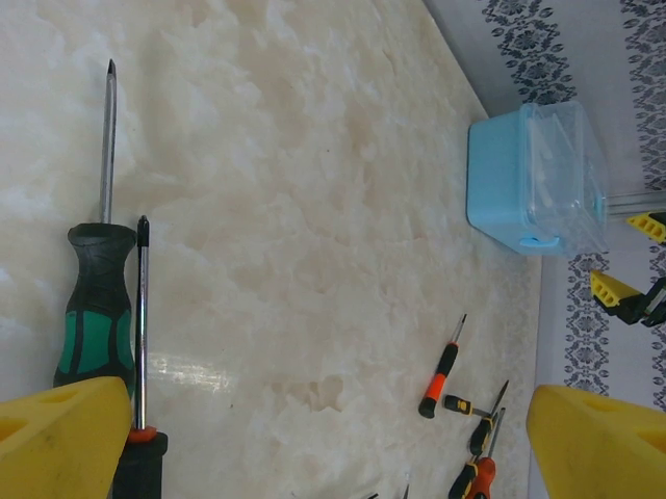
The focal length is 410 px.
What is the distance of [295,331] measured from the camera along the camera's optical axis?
0.927 ft

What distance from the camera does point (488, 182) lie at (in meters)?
0.502

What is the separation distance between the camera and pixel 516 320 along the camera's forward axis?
67.0cm

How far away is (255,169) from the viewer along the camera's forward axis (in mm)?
261

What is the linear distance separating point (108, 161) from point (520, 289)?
671 mm

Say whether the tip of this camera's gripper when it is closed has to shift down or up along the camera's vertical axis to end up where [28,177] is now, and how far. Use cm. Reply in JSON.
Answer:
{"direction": "up", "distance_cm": 6.6}

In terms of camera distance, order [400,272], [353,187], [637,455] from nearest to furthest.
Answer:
1. [637,455]
2. [353,187]
3. [400,272]

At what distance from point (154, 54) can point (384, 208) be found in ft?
0.742

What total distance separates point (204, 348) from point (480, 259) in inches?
16.85

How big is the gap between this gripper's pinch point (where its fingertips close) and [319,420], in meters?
0.224

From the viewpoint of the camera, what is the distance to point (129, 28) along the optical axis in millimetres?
203

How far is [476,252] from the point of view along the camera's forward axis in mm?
543

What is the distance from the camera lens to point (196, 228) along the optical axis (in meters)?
0.228

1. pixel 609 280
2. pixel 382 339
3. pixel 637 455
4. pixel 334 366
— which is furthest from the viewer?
pixel 609 280

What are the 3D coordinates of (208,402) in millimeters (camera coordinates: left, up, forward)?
(66, -84, 229)

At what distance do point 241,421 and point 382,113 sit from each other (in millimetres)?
286

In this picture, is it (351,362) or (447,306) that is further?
(447,306)

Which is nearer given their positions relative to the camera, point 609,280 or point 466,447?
point 466,447

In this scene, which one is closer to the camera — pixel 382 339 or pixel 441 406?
pixel 382 339

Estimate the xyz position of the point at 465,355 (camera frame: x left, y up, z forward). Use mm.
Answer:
(-173, -127, 506)

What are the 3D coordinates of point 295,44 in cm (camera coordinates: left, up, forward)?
(2.2, 15.0, 29.3)

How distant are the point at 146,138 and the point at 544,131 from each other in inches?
17.57

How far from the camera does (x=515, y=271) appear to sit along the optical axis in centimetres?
67.5

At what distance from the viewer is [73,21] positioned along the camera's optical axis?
0.602 ft

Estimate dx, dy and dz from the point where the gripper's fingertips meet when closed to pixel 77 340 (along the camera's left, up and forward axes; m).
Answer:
(0.100, -0.001, 0.068)

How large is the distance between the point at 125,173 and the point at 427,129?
1.109ft

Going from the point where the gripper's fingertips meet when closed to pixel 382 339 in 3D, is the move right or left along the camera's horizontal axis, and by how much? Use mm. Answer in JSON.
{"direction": "right", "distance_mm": 49}
